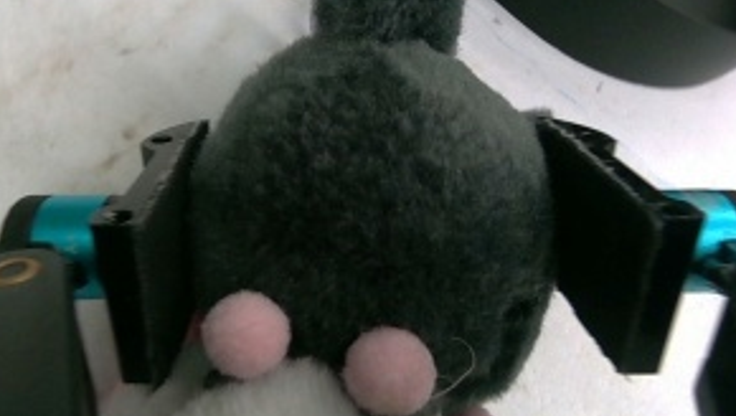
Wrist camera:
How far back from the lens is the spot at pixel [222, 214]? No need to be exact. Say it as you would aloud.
eight centimetres
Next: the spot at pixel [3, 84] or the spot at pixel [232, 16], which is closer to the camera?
the spot at pixel [3, 84]
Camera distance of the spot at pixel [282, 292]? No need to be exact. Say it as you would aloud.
eight centimetres
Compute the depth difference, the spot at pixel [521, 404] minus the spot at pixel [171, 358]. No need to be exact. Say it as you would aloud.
five centimetres
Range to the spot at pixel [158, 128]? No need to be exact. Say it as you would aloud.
eleven centimetres
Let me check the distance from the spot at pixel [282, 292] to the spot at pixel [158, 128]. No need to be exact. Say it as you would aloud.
six centimetres
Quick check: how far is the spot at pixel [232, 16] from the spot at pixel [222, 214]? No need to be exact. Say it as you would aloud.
seven centimetres
